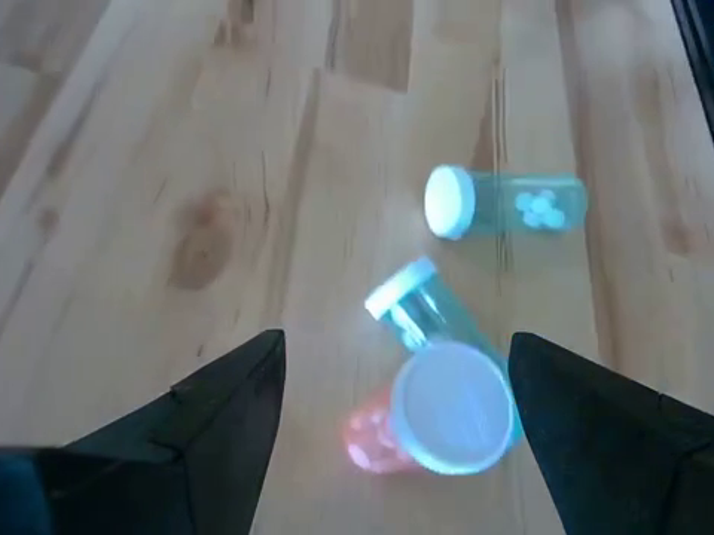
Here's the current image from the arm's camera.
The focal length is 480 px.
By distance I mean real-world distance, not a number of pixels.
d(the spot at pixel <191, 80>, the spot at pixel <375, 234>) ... 9.8 centimetres.
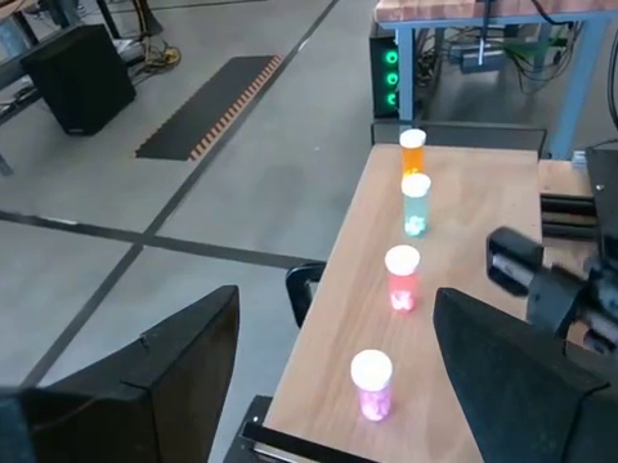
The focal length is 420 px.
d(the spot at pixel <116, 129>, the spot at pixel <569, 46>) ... 302.4 centimetres.
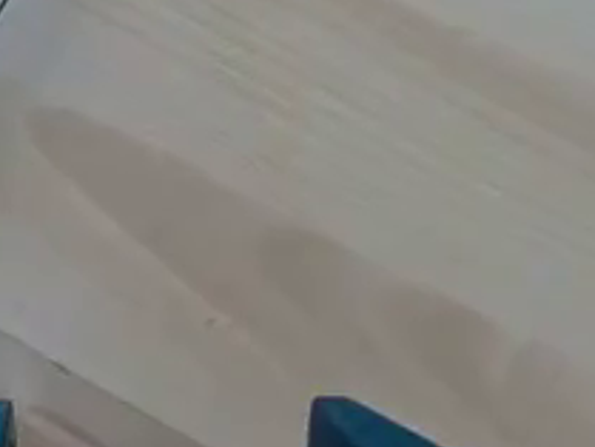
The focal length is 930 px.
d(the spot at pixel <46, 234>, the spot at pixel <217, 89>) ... 7.7 centimetres.
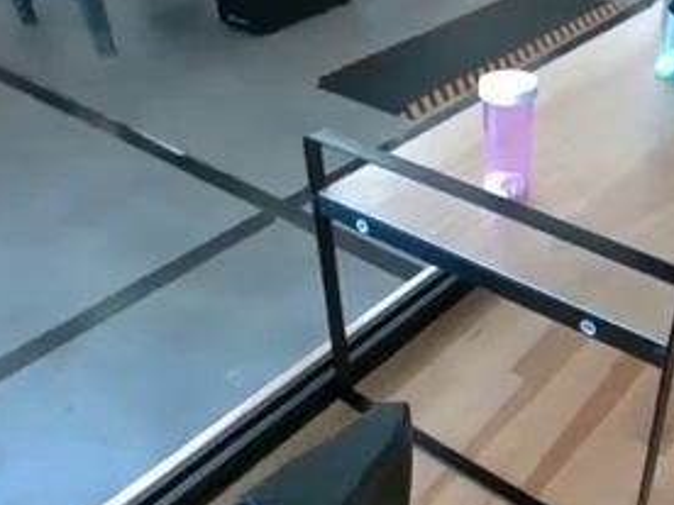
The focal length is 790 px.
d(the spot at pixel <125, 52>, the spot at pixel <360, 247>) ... 182.8 centimetres.
